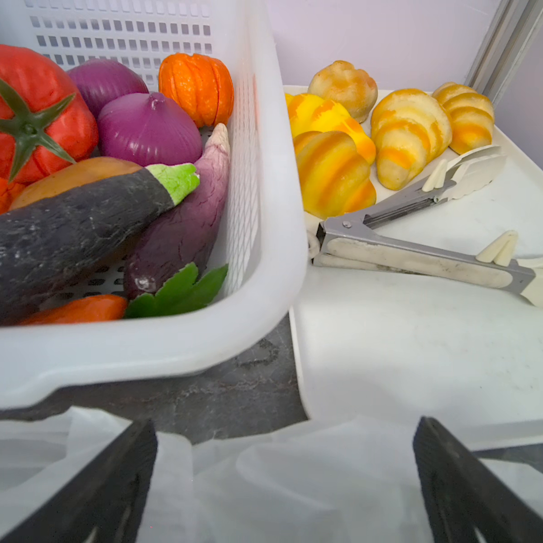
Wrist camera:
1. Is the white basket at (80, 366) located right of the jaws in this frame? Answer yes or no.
No.
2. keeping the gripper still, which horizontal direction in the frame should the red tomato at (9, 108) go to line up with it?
Right.
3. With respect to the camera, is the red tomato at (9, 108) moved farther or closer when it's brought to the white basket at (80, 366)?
Closer.
